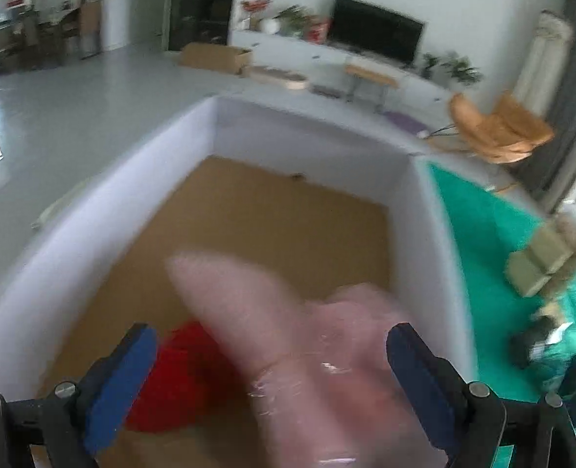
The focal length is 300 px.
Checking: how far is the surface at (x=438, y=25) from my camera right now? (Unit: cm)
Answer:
Depth: 202 cm.
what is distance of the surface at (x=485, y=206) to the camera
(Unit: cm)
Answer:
About 53 cm.
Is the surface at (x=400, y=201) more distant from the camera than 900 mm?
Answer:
Nope
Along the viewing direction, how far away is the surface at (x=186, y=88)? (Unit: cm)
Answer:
Estimated at 213 cm.
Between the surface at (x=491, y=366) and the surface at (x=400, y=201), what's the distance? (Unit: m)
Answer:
That's roughly 0.25 m.
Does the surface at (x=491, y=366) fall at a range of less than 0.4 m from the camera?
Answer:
Yep
